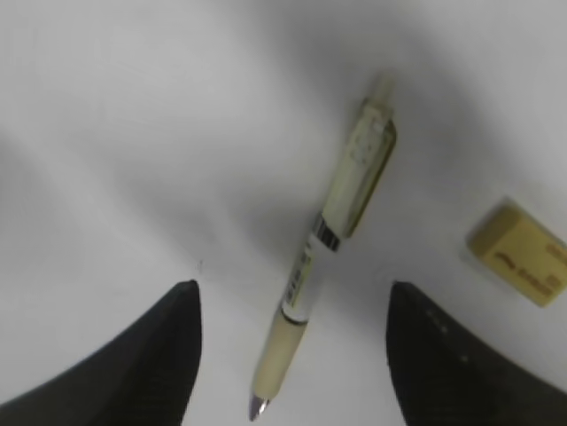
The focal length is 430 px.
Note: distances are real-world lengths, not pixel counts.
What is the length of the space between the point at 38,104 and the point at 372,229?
0.125 meters

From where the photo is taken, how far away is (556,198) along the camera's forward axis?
159 mm

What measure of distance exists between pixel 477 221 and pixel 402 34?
7.3 centimetres

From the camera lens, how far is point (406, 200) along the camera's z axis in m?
0.160

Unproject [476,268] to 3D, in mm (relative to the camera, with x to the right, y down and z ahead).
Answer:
(74, 28, 169)

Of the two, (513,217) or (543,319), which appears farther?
(543,319)

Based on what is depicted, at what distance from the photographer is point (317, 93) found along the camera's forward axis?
146mm

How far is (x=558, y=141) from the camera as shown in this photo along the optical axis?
0.497 feet

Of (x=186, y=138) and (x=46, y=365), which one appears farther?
(x=46, y=365)

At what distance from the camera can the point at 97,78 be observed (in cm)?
14.5

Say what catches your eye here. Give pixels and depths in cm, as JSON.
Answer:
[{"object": "eraser", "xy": [520, 264], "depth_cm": 15.7}, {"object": "pen", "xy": [332, 236], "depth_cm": 15.7}]

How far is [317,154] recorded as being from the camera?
15.4cm

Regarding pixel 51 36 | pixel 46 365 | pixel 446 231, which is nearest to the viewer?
pixel 51 36

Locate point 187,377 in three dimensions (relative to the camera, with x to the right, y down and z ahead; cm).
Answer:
(-2.3, 4.4, 10.7)

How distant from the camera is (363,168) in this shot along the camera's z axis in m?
0.147

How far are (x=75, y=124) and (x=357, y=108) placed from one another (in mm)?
96

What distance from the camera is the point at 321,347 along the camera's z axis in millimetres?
183

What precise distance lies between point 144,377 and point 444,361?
5.5 centimetres
